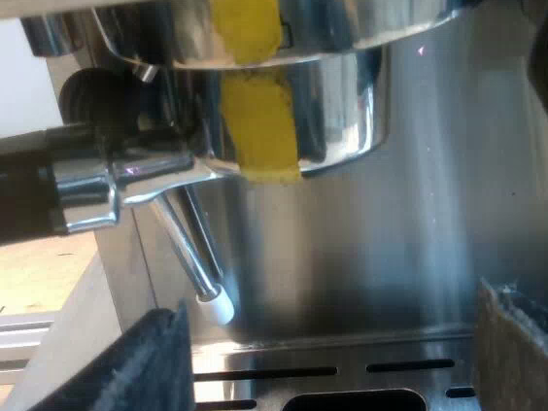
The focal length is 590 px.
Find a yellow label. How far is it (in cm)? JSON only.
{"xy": [256, 102], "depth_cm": 13.6}
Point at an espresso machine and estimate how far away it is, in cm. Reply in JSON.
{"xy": [305, 158], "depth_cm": 14.5}
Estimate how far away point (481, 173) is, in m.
0.232
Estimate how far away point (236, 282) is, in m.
0.253
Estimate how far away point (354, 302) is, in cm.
25.5
